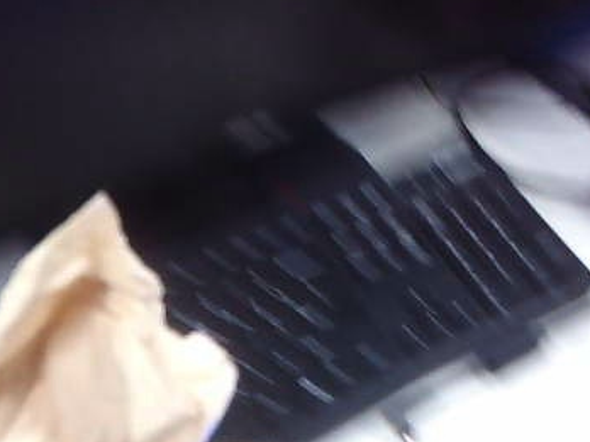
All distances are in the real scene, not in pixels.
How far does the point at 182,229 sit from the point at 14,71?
The distance of the point at 14,71 from the point at 182,229 is about 8.5 in.
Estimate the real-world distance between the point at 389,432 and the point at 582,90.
Between the point at 389,432 and the point at 582,90, the distance is 15.2 in.
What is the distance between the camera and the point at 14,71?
The point at 14,71 is at a depth of 13.4 in.
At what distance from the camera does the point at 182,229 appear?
The camera is separated from the point at 182,229 by 21.2 in.
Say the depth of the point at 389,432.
Looking through the camera, the point at 389,432 is about 18.7 in away.
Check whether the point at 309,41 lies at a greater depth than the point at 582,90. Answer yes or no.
No.
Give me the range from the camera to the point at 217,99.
Relative to the camera, the point at 217,99 sits at a depth of 16.5 in.
